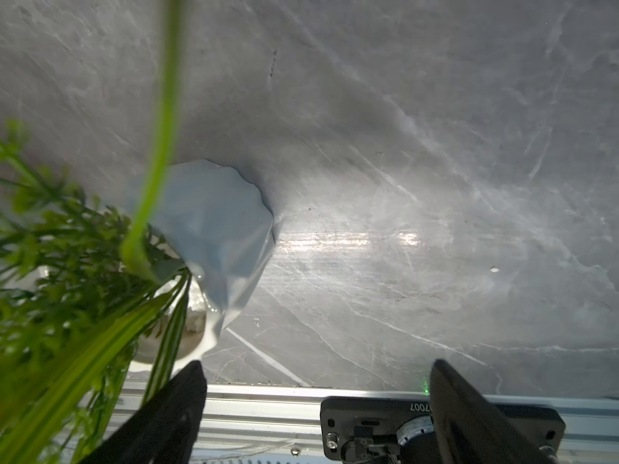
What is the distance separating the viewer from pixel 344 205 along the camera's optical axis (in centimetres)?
17.2

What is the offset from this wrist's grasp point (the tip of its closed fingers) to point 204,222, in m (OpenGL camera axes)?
(-0.052, 0.053, -0.027)

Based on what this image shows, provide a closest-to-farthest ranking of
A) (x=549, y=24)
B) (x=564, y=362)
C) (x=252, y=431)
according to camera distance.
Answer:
(x=549, y=24) → (x=564, y=362) → (x=252, y=431)

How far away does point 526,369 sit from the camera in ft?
0.657

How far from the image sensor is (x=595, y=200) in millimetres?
150

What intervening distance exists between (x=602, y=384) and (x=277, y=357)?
10.11 inches

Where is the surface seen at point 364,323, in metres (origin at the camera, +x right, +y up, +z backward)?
(0.044, -0.067, -0.205)

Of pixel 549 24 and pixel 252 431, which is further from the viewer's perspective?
pixel 252 431

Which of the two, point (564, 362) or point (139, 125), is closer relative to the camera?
point (139, 125)

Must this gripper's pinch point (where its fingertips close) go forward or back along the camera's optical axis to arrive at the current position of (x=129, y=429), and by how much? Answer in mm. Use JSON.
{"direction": "back", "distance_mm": 28}

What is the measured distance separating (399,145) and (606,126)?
0.110 m

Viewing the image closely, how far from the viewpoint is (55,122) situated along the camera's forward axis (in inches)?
7.06

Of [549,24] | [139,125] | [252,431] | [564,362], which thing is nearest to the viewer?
[549,24]

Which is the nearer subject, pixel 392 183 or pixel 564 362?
pixel 392 183

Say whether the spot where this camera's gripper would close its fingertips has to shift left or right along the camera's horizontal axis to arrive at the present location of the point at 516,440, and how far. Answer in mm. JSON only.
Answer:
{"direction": "right", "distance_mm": 45}

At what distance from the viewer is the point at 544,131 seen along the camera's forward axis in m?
0.141

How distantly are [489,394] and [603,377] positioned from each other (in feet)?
0.266

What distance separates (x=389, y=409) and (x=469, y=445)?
0.178 m

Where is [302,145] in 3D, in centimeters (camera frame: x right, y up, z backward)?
(-0.4, 5.1, -16.2)

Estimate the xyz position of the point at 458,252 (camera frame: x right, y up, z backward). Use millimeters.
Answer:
(101, -13, -173)

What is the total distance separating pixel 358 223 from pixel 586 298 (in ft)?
0.537

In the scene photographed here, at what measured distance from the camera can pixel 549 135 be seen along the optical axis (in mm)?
141

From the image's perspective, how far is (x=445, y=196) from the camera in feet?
0.530

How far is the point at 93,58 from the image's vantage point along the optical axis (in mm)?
161

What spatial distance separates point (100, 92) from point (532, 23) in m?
0.248

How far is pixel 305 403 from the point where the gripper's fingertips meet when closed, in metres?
0.183

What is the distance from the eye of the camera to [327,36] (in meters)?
0.140
